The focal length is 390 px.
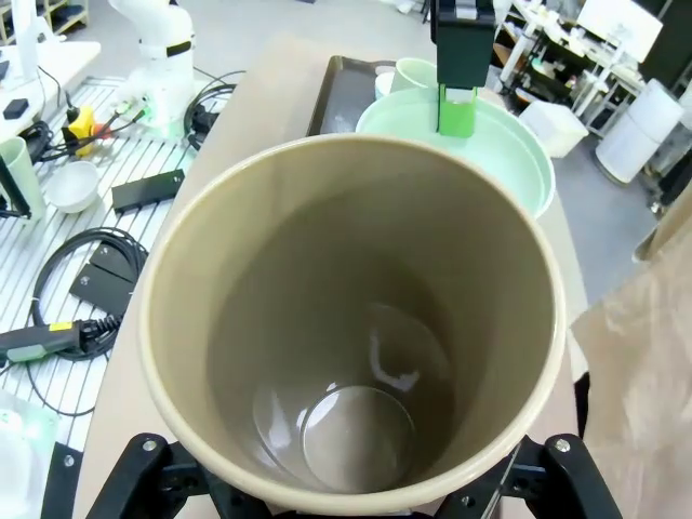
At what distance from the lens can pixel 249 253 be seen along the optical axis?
114mm

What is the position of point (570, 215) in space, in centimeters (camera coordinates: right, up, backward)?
(138.6, 35.2, -217.8)

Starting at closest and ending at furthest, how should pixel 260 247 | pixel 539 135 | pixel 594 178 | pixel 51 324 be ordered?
pixel 260 247, pixel 51 324, pixel 539 135, pixel 594 178

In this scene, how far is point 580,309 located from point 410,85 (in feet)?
5.698

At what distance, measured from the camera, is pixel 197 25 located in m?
2.379

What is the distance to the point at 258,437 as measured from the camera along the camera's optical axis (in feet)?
0.418

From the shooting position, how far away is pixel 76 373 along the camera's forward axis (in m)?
0.471

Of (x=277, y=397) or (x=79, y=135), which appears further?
(x=79, y=135)

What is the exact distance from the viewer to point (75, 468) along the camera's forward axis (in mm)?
386

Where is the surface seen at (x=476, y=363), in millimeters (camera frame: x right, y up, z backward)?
(41, -30, -120)

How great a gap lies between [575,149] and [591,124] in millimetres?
562

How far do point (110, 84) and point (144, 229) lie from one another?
0.527 m

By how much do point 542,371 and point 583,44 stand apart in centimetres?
326.2

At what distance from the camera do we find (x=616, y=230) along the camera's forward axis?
89.16 inches

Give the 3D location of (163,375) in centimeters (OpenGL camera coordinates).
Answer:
(-3.8, -2.1, -7.1)

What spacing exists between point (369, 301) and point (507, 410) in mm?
78

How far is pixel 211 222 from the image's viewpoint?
0.323 ft

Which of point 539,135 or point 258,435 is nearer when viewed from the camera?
point 258,435

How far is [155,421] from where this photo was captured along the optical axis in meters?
0.349

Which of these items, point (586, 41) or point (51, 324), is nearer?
point (51, 324)

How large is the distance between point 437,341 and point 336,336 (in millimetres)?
40

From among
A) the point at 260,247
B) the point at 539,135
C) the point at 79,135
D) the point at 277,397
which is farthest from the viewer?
the point at 539,135

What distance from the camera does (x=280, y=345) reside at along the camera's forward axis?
14.2cm
